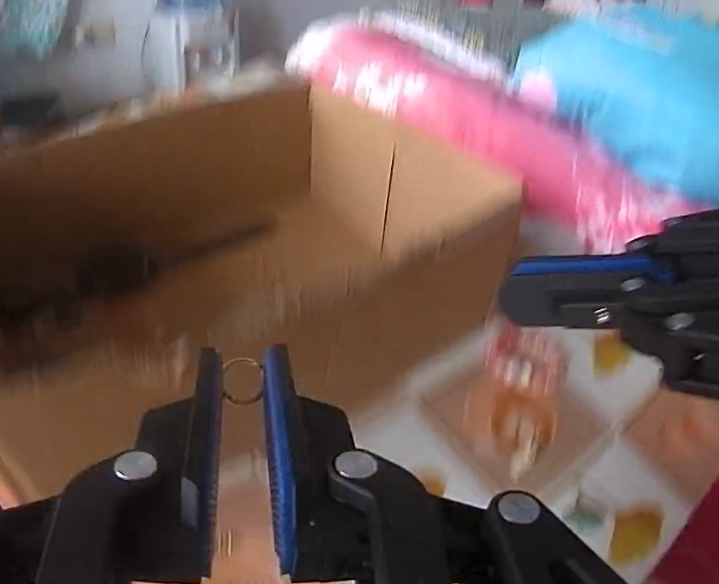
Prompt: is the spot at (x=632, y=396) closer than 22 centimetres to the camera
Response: no

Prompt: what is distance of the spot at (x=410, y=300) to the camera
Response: That's 26.6 centimetres.

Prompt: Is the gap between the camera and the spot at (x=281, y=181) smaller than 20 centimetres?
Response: no

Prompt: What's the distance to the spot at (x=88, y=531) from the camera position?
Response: The depth is 6.1 centimetres.

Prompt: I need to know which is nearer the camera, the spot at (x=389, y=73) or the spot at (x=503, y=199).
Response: That's the spot at (x=503, y=199).

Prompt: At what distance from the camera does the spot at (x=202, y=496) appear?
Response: Roughly 7.6 centimetres.

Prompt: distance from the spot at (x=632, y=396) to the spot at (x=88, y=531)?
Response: Roughly 34.9 centimetres in a straight line.

